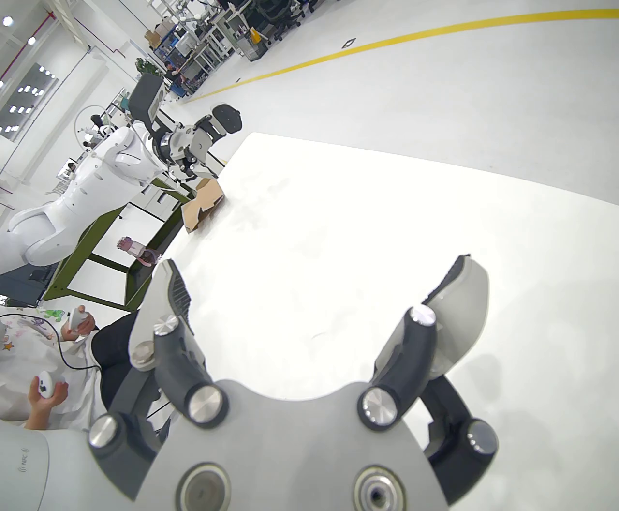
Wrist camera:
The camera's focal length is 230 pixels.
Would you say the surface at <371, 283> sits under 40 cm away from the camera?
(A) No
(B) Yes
(B) Yes
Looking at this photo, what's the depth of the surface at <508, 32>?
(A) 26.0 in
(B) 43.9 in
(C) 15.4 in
(B) 43.9 in
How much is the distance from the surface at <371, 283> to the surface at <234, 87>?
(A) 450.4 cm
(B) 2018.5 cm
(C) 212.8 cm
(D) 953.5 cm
(A) 450.4 cm
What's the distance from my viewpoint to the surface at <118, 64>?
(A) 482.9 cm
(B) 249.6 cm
(A) 482.9 cm
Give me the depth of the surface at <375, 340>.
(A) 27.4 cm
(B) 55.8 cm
(A) 27.4 cm
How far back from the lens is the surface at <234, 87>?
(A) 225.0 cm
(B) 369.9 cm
(B) 369.9 cm
